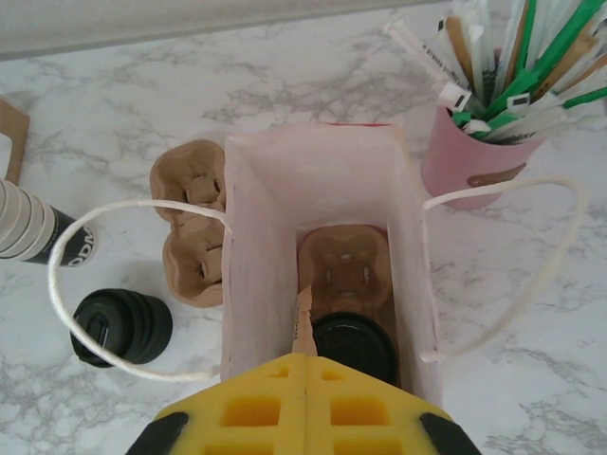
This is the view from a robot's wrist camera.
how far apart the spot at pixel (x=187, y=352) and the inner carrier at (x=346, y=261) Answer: They're about 23.5 centimeters apart.
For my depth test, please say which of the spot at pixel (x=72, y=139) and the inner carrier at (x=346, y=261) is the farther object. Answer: I'd go with the spot at pixel (x=72, y=139).
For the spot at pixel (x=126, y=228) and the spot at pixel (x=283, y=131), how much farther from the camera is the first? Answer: The gap is 30.7 centimeters.
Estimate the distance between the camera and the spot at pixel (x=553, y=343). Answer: Around 40.3 centimeters.
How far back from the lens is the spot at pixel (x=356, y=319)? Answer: That's 32.7 centimeters.
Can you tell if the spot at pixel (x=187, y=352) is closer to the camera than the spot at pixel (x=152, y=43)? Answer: Yes
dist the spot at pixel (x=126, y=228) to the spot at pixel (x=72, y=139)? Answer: It comes to 21.0 centimeters.
